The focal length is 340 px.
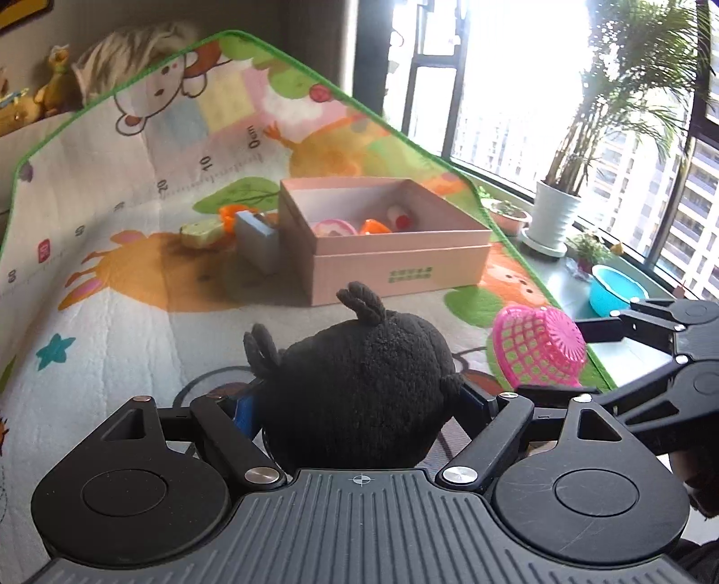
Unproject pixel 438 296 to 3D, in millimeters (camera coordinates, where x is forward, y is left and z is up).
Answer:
(347, -82, 0)

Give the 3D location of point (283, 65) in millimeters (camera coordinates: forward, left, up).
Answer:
(521, 148, 442)

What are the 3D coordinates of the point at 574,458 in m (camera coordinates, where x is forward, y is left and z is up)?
(0.057, -0.047, -0.036)

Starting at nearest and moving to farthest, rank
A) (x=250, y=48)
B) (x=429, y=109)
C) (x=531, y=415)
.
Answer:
1. (x=531, y=415)
2. (x=250, y=48)
3. (x=429, y=109)

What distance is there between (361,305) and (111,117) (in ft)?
2.36

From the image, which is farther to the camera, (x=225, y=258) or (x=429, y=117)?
(x=429, y=117)

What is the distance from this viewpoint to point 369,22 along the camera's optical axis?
3.075ft

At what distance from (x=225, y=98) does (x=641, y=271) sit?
216.8 cm

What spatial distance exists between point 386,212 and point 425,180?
0.17 m

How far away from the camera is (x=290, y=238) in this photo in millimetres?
372

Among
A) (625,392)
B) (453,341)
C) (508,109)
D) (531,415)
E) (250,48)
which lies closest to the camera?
(531,415)

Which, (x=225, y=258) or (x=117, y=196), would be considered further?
(x=117, y=196)

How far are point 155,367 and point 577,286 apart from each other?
1.92 m

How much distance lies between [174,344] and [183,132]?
1.632 ft

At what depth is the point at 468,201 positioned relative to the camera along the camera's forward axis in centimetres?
59.3

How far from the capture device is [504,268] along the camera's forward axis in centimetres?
42.4

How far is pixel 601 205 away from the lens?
5.802 feet

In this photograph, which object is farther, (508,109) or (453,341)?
(508,109)

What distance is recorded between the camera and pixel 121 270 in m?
0.30

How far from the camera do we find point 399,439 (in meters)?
0.10

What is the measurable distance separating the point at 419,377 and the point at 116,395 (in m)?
0.21

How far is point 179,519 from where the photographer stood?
0.04 metres

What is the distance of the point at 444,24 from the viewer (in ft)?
7.49
